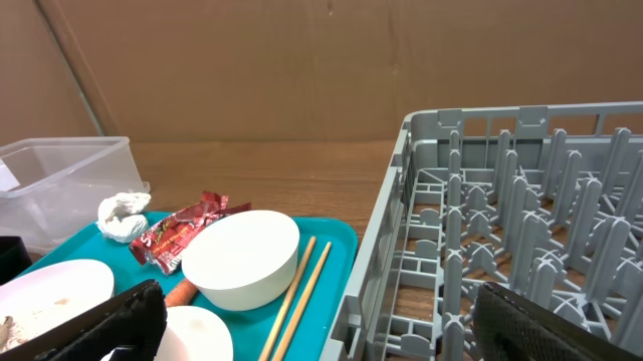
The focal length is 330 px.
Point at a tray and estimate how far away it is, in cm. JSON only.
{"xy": [251, 322], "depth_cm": 30.3}
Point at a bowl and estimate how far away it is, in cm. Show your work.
Position in the image: (239, 259)
Edge pixels: (182, 260), (296, 260)
Size in the image = 296 − 182 = 114 px
Real size ≈ 11.4 cm
Depth = focal length × real size / size in the image = 330 × 11.4 / 114 = 33.0 cm
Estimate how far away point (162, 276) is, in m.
0.379
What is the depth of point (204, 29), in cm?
65.5
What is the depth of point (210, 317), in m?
0.257
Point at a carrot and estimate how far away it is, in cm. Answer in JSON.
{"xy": [182, 294], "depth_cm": 32.3}
